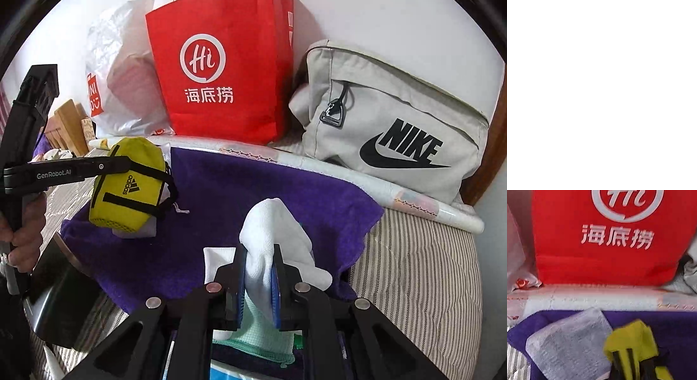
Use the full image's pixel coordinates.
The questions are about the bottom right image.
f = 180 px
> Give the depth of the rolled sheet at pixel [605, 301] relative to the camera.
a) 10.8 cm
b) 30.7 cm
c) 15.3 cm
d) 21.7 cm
d) 21.7 cm
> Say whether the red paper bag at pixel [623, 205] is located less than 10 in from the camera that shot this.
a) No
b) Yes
b) Yes
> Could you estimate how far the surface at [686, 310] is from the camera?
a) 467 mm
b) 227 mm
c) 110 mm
b) 227 mm
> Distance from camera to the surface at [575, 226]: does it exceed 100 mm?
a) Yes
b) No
a) Yes
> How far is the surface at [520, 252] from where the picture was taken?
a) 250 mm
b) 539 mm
a) 250 mm
